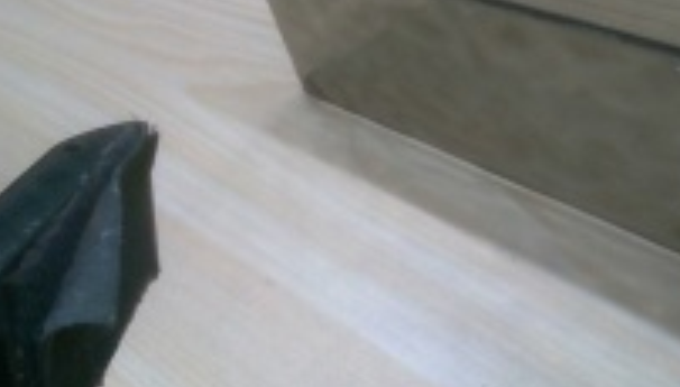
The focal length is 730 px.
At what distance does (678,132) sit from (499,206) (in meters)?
0.075

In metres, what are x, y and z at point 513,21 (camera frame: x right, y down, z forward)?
(0.044, -0.044, 0.183)

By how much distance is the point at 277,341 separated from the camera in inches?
9.03

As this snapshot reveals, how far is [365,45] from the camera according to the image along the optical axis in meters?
0.242

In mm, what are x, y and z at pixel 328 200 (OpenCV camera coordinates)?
(-4, 2, 262)

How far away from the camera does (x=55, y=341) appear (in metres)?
0.072

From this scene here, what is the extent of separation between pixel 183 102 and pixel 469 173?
0.138 m

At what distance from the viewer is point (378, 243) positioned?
244 mm

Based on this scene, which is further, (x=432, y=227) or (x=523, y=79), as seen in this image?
(x=432, y=227)

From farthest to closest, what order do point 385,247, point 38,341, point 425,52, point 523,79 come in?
1. point 385,247
2. point 425,52
3. point 523,79
4. point 38,341

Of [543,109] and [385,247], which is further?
[385,247]

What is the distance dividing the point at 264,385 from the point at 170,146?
4.84 inches

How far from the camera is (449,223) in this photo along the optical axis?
0.788 ft

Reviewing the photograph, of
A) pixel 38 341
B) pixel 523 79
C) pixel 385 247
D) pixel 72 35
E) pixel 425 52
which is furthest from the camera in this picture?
pixel 72 35

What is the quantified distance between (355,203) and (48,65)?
205 millimetres

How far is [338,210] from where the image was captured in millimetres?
258

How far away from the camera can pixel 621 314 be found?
0.671 feet

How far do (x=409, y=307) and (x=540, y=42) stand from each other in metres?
0.089

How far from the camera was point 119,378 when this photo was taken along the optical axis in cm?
23.6

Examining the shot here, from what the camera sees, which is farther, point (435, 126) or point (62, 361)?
point (435, 126)

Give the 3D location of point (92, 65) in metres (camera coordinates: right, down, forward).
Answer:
(-0.123, -0.064, 0.363)

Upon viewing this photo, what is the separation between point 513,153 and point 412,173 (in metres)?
0.042

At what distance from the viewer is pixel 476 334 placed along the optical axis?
0.699 ft
